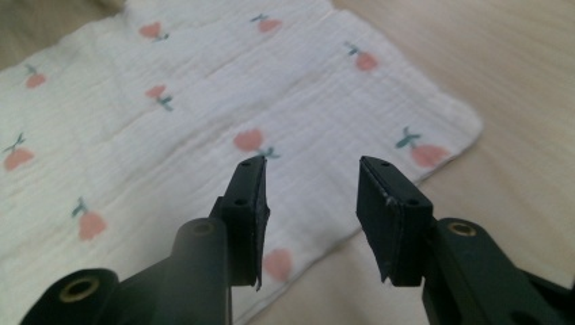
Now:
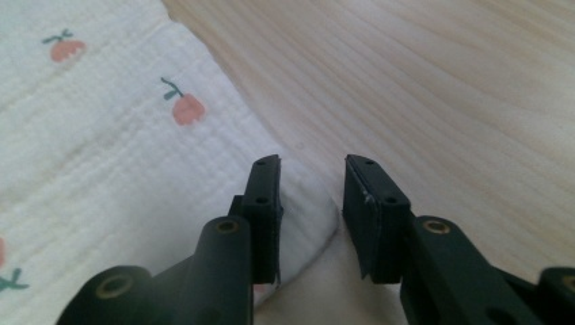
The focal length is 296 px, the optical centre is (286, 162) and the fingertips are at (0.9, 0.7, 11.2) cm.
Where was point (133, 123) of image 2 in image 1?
[329, 69]
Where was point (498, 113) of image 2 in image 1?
out of view
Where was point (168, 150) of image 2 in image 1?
[357, 85]
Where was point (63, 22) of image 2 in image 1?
[257, 9]
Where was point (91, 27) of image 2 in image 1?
[280, 12]
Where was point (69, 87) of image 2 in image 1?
[274, 48]
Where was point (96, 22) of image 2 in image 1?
[282, 9]
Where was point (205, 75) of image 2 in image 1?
[375, 41]
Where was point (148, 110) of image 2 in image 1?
[338, 61]
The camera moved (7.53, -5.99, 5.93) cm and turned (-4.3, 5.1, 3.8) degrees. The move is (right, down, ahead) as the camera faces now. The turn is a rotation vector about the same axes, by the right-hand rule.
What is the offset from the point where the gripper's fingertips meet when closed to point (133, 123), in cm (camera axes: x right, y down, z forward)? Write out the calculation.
In image 1: (329, 69)
Lens distortion: small
Corrected for the turn = (329, 69) rotated by (4.3, -5.1, -3.8) degrees = (296, 43)
Parallax in x = 296 - 133 = 163 px
Pixels from centre = 296 - 286 = 10 px
Depth = (focal length × move right - pixels from centre × move ahead) / parallax = (296 × 7.53 - 10 × 5.93) / 163 = (2228.88 - 59.3) / 163 = 2169.58 / 163 = 13.3 cm
Right of the camera = (x - centre x) × depth / focal length = (133 - 286) × 13.3 / 296 = -6.9 cm
Down from the camera = (y - centre y) × depth / focal length = (123 - 162) × 13.3 / 296 = -1.8 cm
Offset = (right, down, depth) - fingertips = (-6.9, -1.8, 13.3) - (0.9, 0.7, 11.2) = (-7.8, -2.5, 2.1) cm
Between the fingers? no
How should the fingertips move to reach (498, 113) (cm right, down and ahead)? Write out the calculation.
In image 1: out of view, so can't triangulate
Estimated depth ≈ 12.3 cm
Right of the camera = (x - centre x) × depth / focal length = (498 - 286) × 12.3 / 296 = 8.8 cm
Down from the camera = (y - centre y) × depth / focal length = (113 - 162) × 12.3 / 296 = -2.0 cm
Offset = (right, down, depth) - fingertips = (8.8, -2.0, 12.3) - (0.9, 0.7, 11.2) = (7.9, -2.7, 1.1) cm
Between the fingers? no
